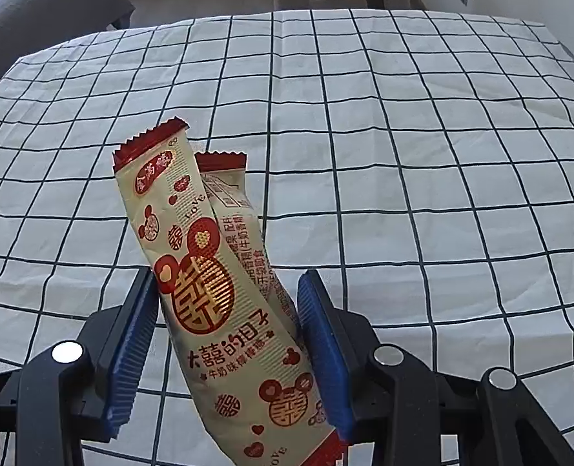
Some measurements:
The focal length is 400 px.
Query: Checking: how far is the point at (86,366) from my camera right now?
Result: Roughly 7.2 cm.
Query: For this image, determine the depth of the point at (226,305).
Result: Somewhere near 10.1 cm.
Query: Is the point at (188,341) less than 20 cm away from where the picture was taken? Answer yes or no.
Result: Yes
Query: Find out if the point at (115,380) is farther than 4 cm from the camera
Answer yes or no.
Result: Yes
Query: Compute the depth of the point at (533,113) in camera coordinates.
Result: Maybe 29.3 cm.
